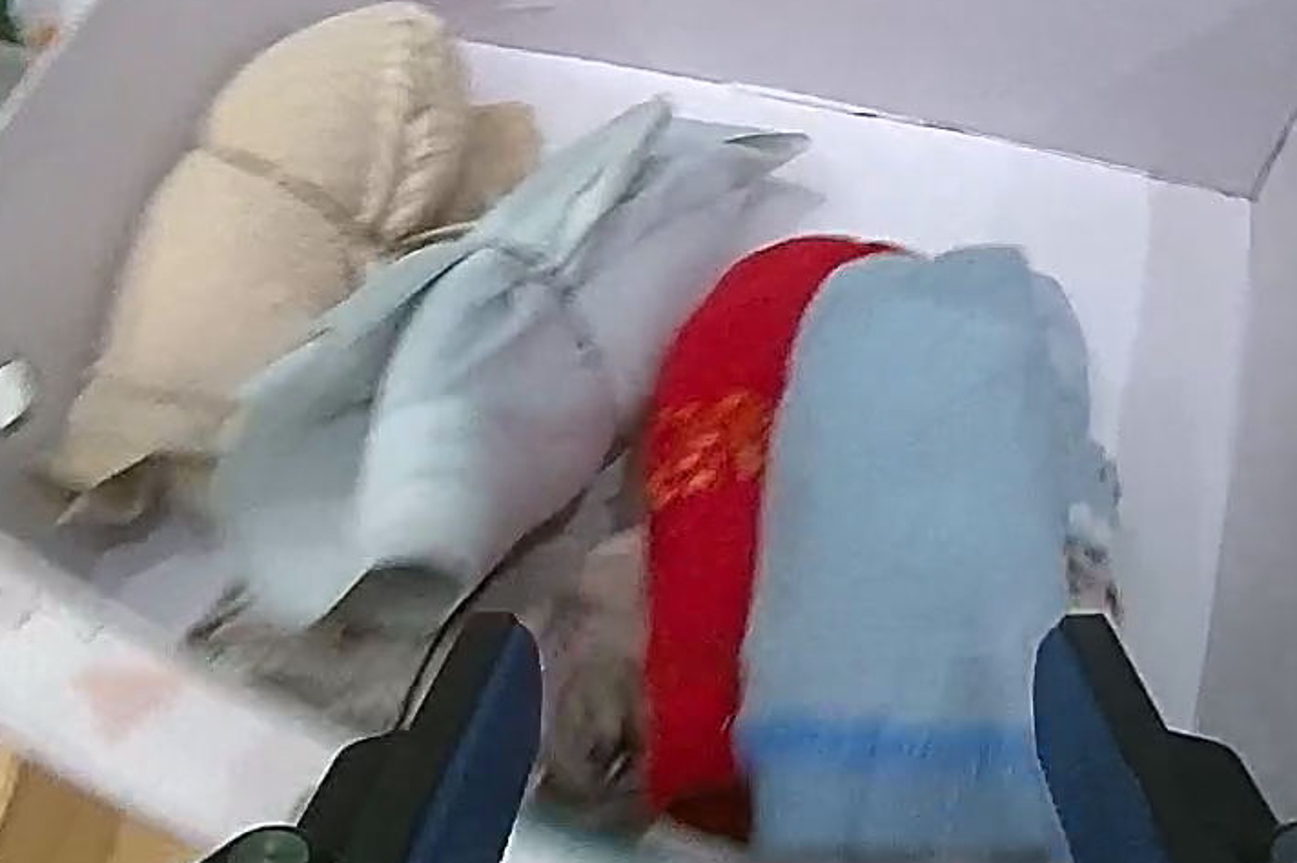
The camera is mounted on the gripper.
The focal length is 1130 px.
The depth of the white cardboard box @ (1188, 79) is 11.0 in.
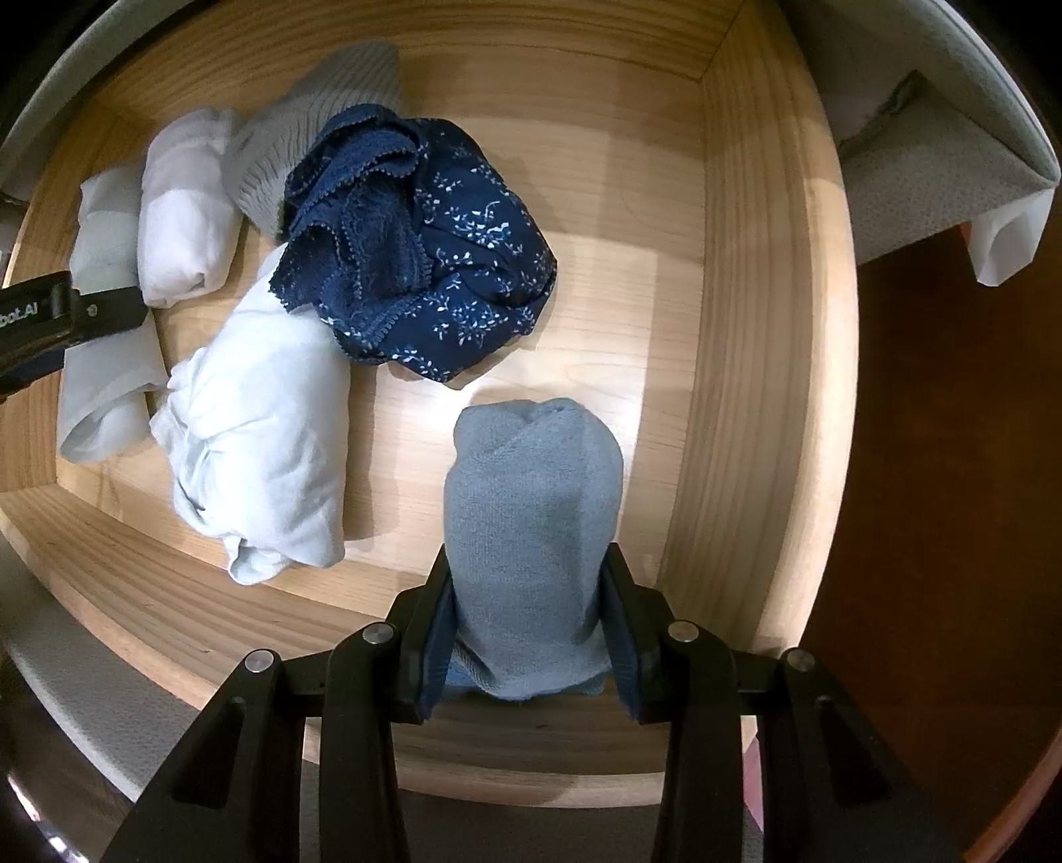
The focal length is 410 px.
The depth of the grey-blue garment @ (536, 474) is 3.7 in.
